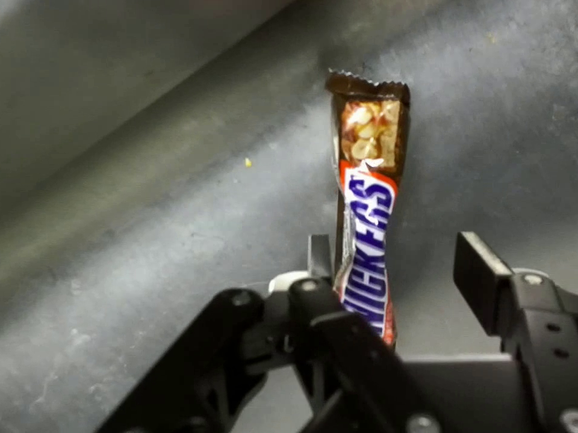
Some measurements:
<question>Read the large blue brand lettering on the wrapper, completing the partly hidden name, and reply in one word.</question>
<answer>Snickers</answer>
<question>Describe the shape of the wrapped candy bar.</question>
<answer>It is long and narrow.</answer>
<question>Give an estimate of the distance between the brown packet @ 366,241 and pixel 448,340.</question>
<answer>7.8 centimeters</answer>
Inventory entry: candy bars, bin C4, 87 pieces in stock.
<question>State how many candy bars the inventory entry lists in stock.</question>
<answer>The entry lists 87 pieces in stock.</answer>
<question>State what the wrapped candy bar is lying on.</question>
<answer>The wrapped candy bar is lying on a grey surface.</answer>
